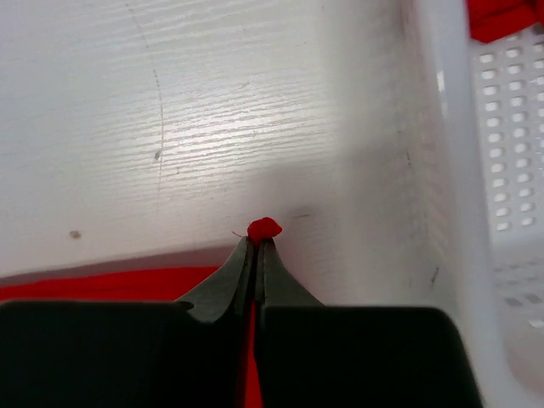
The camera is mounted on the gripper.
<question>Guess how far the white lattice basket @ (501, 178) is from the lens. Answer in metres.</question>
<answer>0.207 meters</answer>
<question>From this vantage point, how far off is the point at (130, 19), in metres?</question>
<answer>0.191 meters</answer>
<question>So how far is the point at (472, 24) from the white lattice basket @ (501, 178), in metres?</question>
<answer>0.094 meters</answer>
